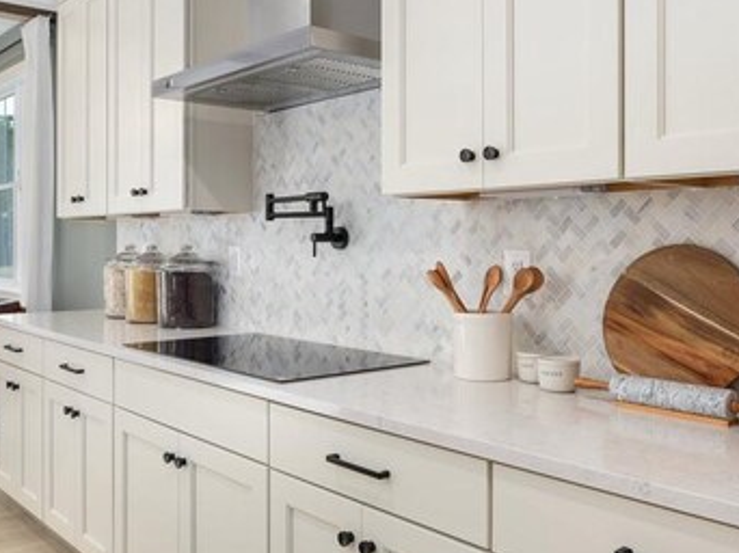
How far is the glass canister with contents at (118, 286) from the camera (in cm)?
357.4
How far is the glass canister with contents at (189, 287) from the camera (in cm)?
314.8
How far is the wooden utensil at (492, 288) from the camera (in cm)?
200.4
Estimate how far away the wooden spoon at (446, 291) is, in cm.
203.5
